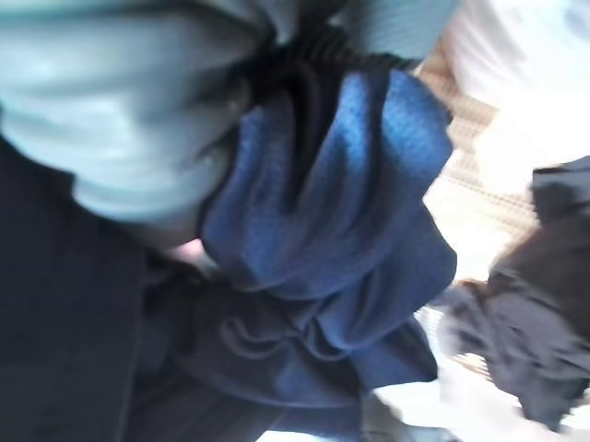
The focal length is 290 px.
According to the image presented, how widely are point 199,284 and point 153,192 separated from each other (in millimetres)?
36

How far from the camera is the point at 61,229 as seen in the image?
0.10 meters

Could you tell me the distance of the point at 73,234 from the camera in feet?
0.30

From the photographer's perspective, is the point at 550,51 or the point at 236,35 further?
the point at 550,51

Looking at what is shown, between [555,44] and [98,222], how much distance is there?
34.2cm

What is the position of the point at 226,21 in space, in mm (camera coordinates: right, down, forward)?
(-11, -43, 59)

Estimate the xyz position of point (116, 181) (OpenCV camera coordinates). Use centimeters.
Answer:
(-4.3, -1.4, 7.7)

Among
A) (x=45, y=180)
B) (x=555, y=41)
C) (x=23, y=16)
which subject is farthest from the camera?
(x=555, y=41)

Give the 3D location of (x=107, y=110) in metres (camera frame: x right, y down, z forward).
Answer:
(-0.034, -0.025, 0.058)

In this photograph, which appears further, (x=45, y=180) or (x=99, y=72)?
(x=45, y=180)

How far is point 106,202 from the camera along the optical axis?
0.08 metres

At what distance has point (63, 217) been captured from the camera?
9.1 centimetres

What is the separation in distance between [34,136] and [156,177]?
0.99 inches

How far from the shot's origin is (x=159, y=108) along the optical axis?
62 mm

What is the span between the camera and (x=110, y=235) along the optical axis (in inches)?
3.72

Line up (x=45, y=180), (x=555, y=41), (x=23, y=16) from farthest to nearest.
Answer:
(x=555, y=41) > (x=45, y=180) > (x=23, y=16)

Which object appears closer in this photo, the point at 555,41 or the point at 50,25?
the point at 50,25

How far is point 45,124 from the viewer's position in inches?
2.48

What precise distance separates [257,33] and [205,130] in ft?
0.08

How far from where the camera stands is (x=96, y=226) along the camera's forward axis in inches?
3.68

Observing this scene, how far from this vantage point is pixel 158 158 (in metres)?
0.07

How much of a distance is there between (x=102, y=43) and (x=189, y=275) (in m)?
0.07
